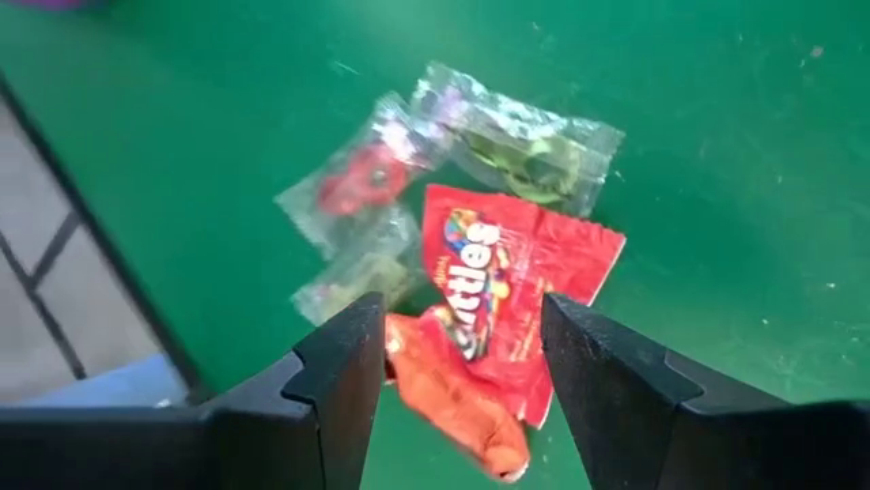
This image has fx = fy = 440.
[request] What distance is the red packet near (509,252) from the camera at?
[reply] 0.163 m
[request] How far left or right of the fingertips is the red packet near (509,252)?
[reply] Right: 0.017 m
